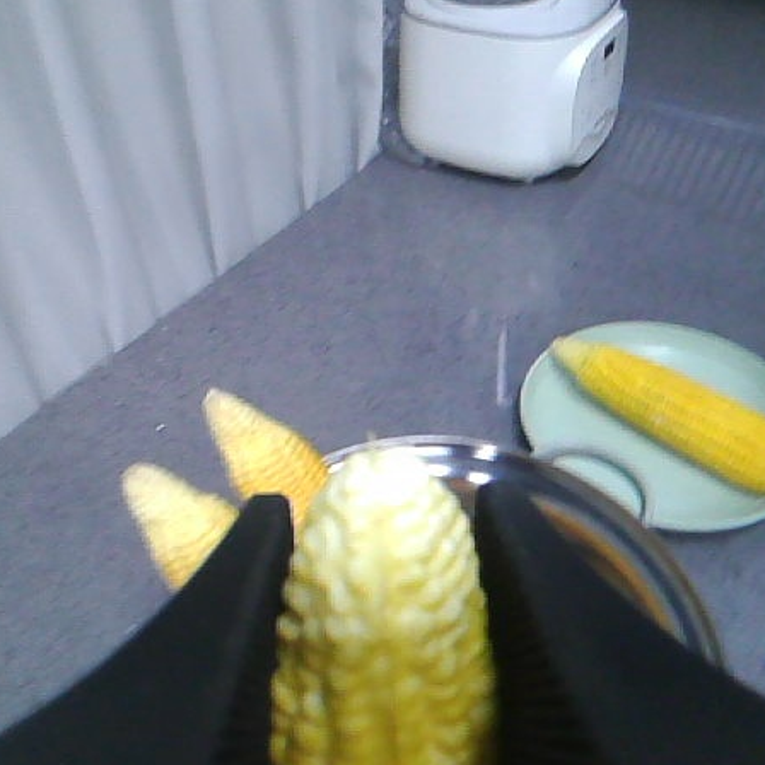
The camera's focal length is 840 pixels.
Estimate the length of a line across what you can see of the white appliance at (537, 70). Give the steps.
Actual size ≈ 23.0 cm
Opposite edges: (400, 70), (622, 70)
Size in pixels = 622 - 400 = 222 px
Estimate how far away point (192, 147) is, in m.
0.699
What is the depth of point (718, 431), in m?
0.563
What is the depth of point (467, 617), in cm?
9.9
